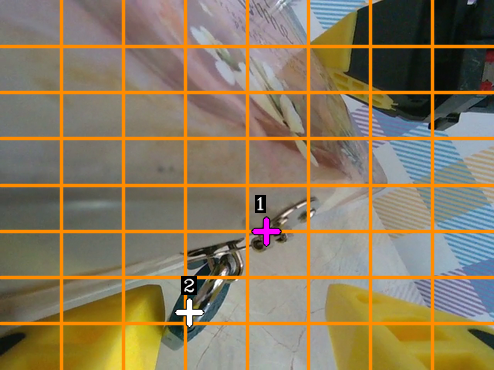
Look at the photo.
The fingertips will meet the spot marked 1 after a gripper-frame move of 0.6 centimetres right, 2.6 centimetres up and 0.0 centimetres back.
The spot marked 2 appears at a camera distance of 8.8 centimetres.
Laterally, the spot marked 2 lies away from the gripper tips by 1.6 centimetres left.
